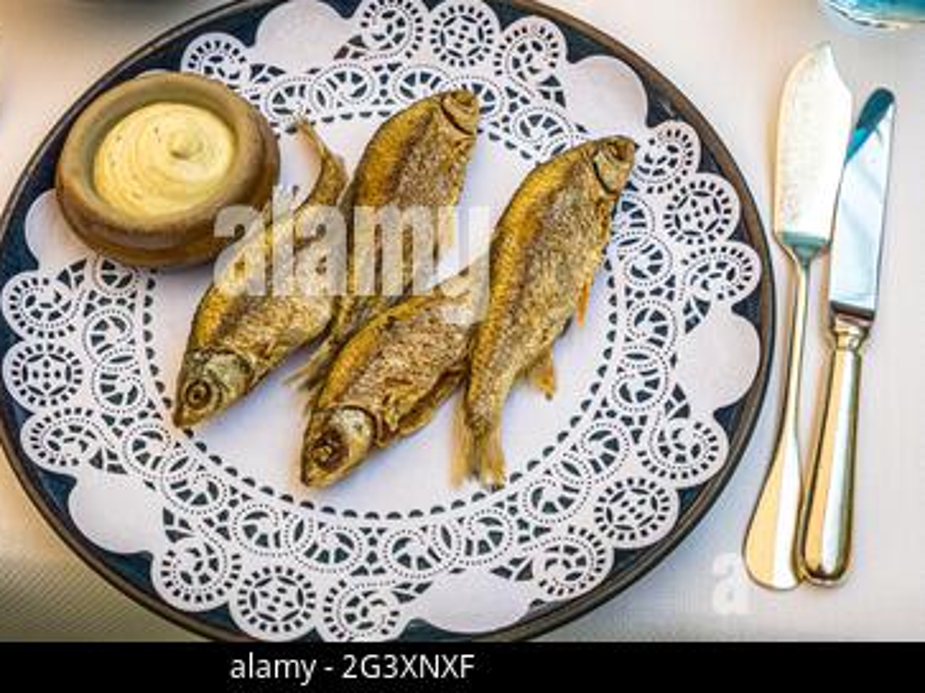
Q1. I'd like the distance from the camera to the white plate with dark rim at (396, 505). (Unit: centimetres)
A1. 76.4 centimetres

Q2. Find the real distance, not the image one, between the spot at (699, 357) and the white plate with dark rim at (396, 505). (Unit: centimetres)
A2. 12.5 centimetres

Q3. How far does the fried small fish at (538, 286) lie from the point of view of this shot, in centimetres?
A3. 78.7 centimetres

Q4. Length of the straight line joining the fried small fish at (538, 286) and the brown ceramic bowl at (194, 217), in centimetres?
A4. 13.0 centimetres

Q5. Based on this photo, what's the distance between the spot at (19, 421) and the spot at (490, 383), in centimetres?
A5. 17.3 centimetres

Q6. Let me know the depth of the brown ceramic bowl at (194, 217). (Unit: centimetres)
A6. 79.1 centimetres

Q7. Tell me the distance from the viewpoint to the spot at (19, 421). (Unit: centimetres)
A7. 77.8 centimetres

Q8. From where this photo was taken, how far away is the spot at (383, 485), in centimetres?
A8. 76.7 centimetres

